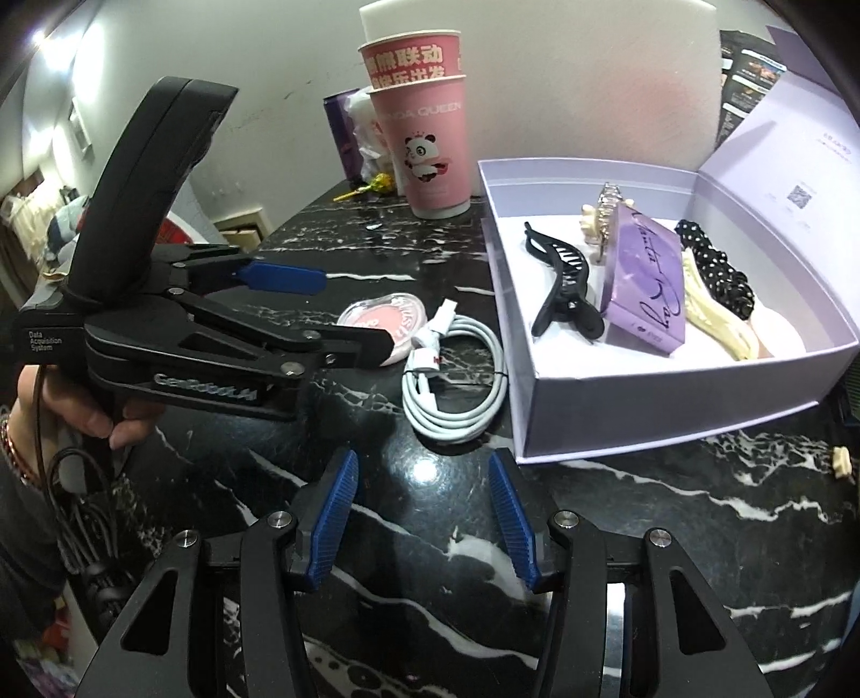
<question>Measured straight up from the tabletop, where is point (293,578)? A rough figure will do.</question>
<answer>~6 centimeters.</answer>
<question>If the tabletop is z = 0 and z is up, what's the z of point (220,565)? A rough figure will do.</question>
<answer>~7 centimeters.</answer>
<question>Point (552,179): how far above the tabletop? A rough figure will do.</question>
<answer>~4 centimeters.</answer>
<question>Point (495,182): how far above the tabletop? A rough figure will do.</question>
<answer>~4 centimeters.</answer>
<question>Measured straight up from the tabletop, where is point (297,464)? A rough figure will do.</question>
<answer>~0 centimeters.</answer>
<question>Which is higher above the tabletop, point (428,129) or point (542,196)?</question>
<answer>Point (428,129).</answer>
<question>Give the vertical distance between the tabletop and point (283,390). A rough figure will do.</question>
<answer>~6 centimeters.</answer>
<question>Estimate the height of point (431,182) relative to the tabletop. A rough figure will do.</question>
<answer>~4 centimeters.</answer>
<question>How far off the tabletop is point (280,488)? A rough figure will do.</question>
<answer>~0 centimeters.</answer>
